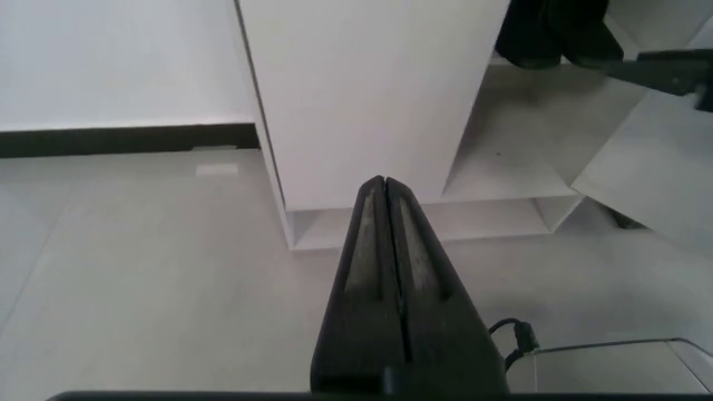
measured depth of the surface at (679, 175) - 15 inches
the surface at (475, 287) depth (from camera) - 21 inches
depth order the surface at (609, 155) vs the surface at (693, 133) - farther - The surface at (609, 155)
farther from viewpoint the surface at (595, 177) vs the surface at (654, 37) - The surface at (595, 177)
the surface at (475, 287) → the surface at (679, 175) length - 11 inches
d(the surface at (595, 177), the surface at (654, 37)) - 6 inches
